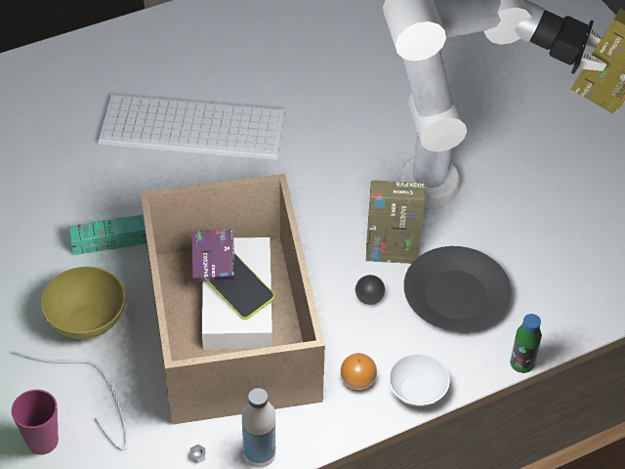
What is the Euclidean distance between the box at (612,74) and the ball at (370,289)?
Roughly 1.9 ft.

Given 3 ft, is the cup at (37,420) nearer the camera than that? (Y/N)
N.

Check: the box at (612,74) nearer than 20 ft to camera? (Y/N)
Y.

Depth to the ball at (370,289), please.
Roughly 8.0 ft.

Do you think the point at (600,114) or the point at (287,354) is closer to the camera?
The point at (287,354).

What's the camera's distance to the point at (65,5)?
Roughly 12.3 ft.

